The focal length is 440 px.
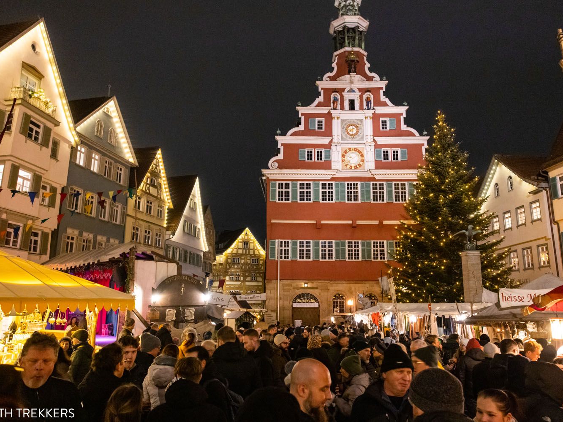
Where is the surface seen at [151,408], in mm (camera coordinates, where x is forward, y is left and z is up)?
(4637, 1366, -2080)

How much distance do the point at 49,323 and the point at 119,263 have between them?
2.84m

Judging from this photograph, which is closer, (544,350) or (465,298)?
(544,350)

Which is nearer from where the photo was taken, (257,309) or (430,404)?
(430,404)

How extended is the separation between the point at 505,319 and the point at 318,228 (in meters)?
23.1

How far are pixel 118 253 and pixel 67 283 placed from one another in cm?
734

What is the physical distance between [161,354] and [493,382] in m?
4.11

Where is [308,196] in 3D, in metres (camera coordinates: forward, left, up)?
(33.98, -2.13, 1.16)

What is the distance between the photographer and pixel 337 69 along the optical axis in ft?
120

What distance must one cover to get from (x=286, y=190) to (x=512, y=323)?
75.5 ft

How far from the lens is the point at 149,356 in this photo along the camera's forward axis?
19.6ft

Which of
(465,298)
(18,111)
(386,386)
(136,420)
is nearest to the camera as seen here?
(136,420)

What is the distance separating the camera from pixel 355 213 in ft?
110

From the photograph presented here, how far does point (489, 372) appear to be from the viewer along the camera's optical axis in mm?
5622

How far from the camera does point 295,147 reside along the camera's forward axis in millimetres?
34583

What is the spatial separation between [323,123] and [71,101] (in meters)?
18.0

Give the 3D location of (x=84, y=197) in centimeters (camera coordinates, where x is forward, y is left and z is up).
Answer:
(2409, 1075, 75)

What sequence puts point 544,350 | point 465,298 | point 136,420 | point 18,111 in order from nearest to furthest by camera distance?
1. point 136,420
2. point 544,350
3. point 465,298
4. point 18,111

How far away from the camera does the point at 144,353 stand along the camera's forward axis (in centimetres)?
598

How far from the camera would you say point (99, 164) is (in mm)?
25621

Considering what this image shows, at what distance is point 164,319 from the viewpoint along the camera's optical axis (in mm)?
17868

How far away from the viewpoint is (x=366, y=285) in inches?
1282

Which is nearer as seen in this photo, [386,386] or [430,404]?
[430,404]
